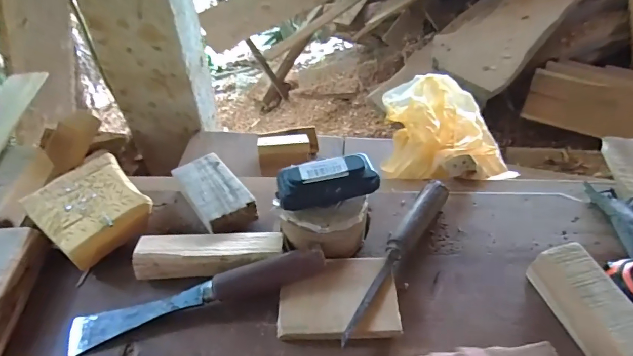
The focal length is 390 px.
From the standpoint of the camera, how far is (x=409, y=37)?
2115 mm

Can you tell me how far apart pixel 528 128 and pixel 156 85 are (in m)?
1.669

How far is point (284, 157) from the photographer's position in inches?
25.01

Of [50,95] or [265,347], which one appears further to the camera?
[50,95]

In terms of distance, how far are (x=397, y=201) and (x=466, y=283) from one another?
0.458ft

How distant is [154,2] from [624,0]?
2.191 meters

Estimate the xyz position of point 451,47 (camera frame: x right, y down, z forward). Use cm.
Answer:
(55.7, -53.6, 158.8)

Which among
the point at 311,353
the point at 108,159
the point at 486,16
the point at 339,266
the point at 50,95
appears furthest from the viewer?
the point at 486,16

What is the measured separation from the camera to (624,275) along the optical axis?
38.2cm

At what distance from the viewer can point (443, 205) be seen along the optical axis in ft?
1.595

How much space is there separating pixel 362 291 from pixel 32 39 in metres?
0.776

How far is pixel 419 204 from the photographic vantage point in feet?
1.517

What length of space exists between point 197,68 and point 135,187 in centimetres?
31.3

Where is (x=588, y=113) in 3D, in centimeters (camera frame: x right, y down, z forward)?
(105.5, -24.9, 147.5)

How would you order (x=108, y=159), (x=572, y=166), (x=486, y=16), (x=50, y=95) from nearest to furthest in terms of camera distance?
(x=108, y=159)
(x=50, y=95)
(x=572, y=166)
(x=486, y=16)

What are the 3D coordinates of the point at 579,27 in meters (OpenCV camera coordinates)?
(1.230, -0.705, 1.786)

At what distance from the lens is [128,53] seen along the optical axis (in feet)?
2.155

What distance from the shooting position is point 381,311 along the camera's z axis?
388 mm

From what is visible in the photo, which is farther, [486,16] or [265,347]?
[486,16]

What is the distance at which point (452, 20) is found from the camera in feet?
6.587

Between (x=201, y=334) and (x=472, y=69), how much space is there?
4.852ft

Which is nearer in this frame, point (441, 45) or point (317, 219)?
point (317, 219)

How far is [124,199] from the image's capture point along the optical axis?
46.8 centimetres
